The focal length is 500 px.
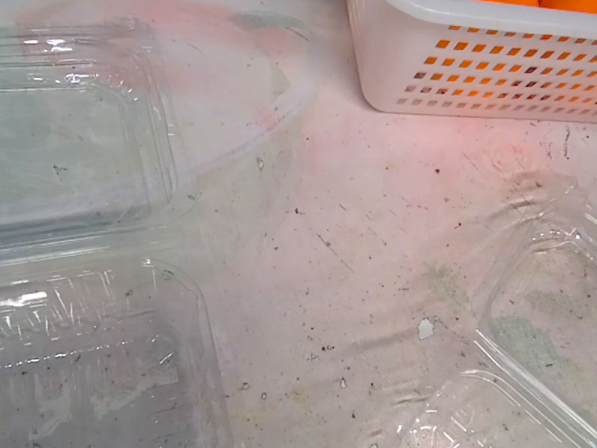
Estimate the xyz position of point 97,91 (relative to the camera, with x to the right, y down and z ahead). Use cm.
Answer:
(-11.7, -6.9, 32.0)

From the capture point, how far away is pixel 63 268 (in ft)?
0.873

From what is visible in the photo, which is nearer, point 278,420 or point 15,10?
point 278,420

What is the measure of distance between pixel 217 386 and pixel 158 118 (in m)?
0.155

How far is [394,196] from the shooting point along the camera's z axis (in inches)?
12.66

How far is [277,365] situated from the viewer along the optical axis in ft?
0.853

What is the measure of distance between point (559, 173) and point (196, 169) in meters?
0.247

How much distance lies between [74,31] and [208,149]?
108 mm

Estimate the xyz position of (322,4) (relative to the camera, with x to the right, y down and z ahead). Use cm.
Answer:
(1.8, -14.1, 38.6)

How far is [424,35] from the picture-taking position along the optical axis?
0.271 metres

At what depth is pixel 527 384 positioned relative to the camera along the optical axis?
27.8cm

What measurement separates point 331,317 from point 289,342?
0.028 meters

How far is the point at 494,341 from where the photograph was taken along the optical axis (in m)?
0.287

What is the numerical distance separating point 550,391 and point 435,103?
0.177 metres

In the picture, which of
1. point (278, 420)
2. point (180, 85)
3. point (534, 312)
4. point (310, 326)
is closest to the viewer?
point (278, 420)

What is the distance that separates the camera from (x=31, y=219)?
10.85 inches

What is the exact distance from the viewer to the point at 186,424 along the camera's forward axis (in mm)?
239

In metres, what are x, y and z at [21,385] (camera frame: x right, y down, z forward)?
(-0.131, 0.072, 0.236)

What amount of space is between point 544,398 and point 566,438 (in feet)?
0.078

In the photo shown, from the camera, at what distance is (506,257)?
1.033 feet

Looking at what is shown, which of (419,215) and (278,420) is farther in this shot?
(419,215)

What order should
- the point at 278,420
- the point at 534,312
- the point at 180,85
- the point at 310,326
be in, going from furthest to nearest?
the point at 180,85 > the point at 534,312 > the point at 310,326 > the point at 278,420

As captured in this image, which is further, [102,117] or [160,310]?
[102,117]
